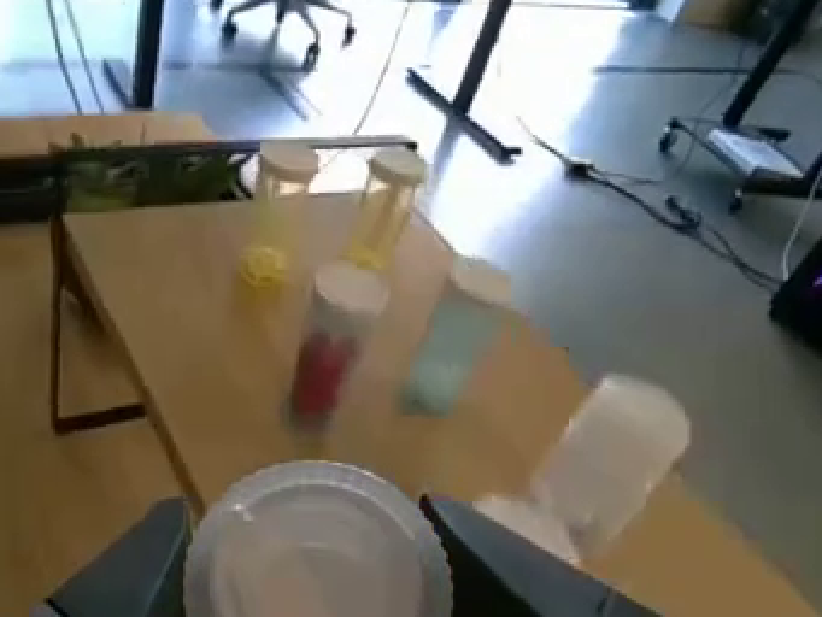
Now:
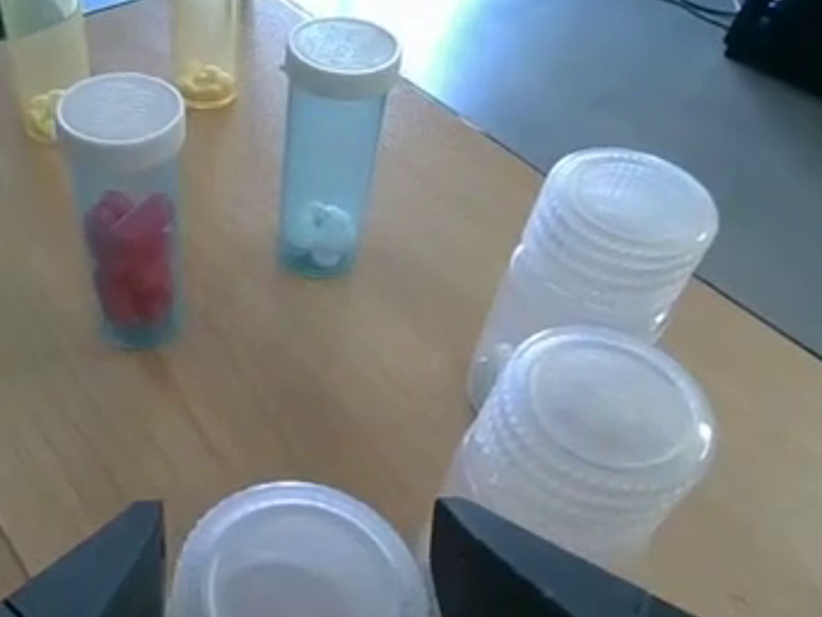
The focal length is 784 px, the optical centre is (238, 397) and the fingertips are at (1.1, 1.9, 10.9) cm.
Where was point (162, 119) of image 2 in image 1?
[374, 299]
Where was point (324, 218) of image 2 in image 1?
[440, 379]
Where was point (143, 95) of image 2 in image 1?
[363, 282]
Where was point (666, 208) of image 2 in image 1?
[660, 425]
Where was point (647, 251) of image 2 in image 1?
[645, 448]
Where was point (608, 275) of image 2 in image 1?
[620, 456]
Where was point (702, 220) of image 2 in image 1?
[681, 437]
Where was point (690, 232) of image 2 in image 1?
[674, 442]
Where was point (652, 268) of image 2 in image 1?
[646, 457]
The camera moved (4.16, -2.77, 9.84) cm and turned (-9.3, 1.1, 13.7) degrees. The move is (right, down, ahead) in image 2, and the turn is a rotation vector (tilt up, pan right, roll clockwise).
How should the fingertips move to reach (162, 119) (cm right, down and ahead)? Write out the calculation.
Match in image 1: (374, 299)
Lens distortion: small
Without the rotation = (374, 299) rotated by (9.3, -1.1, -13.7) degrees = (320, 138)
Disparity in x = 320 - 162 = 158 px
Pixels from centre = 320 - 238 = 82 px
Depth = (focal length · move right - pixels from centre · move ahead) / disparity = (784 · 4.16 - 82 · 9.84) / 158 = (3261.44 - 806.88) / 158 = 2454.56 / 158 = 15.5 cm
Right of the camera = (x - centre x) · depth / focal length = (162 - 238) · 15.5 / 784 = -1.5 cm
Down from the camera = (y - centre y) · depth / focal length = (119 - 397) · 15.5 / 784 = -5.5 cm
Offset = (right, down, depth) - fingertips = (-1.5, -5.5, 15.5) - (1.1, 1.9, 10.9) = (-2.6, -7.4, 4.6) cm
Is that point where the fingertips would close? no
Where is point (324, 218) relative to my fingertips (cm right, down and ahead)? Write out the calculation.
Match in image 1: (440, 379)
Lens distortion: small
Without the rotation = (440, 379) rotated by (9.3, -1.1, -13.7) degrees = (403, 205)
Disparity in x = 403 - 324 = 79 px
Pixels from centre = 403 - 238 = 165 px
Depth = (focal length · move right - pixels from centre · move ahead) / disparity = (784 · 4.16 - 165 · 9.84) / 79 = (3261.44 - 1623.6) / 79 = 1637.84 / 79 = 20.7 cm
Right of the camera = (x - centre x) · depth / focal length = (324 - 238) · 20.7 / 784 = 2.3 cm
Down from the camera = (y - centre y) · depth / focal length = (218 - 397) · 20.7 / 784 = -4.7 cm
Offset = (right, down, depth) - fingertips = (2.3, -4.7, 20.7) - (1.1, 1.9, 10.9) = (1.2, -6.6, 9.8) cm
Is that point where the fingertips would close? no
